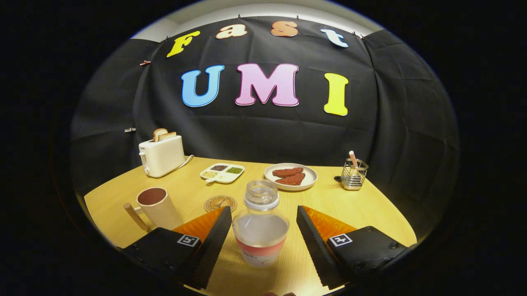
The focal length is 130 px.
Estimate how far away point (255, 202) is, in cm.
10.9
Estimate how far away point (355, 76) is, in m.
0.57
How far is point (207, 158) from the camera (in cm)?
75.7
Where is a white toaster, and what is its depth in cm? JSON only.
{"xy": [162, 154], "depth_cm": 42.2}
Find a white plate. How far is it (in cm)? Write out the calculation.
Position in the image: (310, 179)
Endpoints: (265, 176), (317, 176)
Size in pixels = 317 - 265 = 52 px
Real size ≈ 18.9 cm
Distance from the camera = focal length * real size / size in pixels = 130 * 18.9 / 52 = 47.2 cm
